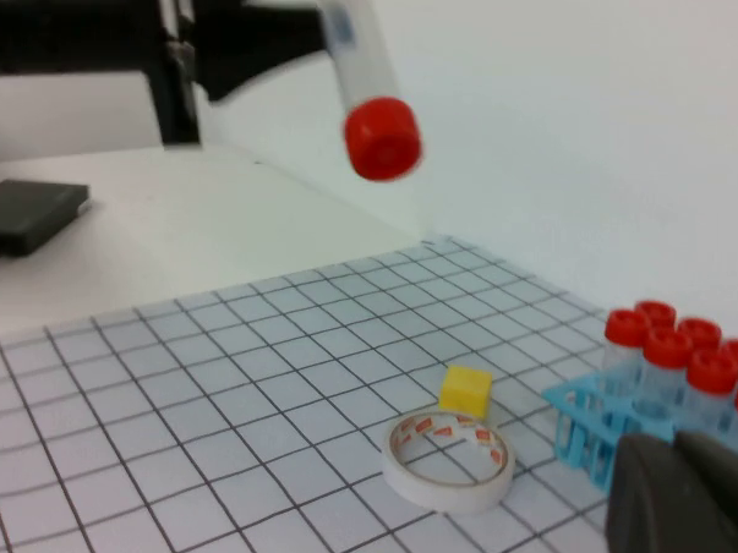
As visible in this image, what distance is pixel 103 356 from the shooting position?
0.613 m

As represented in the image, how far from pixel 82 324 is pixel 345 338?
234 mm

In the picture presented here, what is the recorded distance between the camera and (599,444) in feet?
1.583

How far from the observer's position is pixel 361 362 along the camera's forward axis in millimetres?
623

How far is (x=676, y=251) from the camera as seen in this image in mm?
687

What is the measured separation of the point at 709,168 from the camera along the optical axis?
64.5cm

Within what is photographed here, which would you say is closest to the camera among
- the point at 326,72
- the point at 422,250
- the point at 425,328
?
the point at 425,328

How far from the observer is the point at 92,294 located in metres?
0.778

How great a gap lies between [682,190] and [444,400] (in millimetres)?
313

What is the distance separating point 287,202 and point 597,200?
1.547 feet

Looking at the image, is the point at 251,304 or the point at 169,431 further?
the point at 251,304

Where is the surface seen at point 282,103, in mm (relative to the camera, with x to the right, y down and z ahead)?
(-136, -272, 1163)

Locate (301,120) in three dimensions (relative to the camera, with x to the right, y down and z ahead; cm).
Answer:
(-10.3, -23.8, 112.9)

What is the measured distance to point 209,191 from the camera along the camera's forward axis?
3.583 feet

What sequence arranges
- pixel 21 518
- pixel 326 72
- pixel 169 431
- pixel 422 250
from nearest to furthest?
pixel 21 518 < pixel 169 431 < pixel 422 250 < pixel 326 72

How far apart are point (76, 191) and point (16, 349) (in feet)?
1.451

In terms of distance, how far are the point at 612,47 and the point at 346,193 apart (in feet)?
1.545

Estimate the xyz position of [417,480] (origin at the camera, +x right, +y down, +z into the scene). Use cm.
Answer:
(3.0, 12.7, 46.1)

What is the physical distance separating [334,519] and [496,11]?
0.566 metres

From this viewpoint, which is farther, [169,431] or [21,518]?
[169,431]

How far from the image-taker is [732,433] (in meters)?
0.447

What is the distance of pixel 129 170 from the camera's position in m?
1.163

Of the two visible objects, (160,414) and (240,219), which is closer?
(160,414)
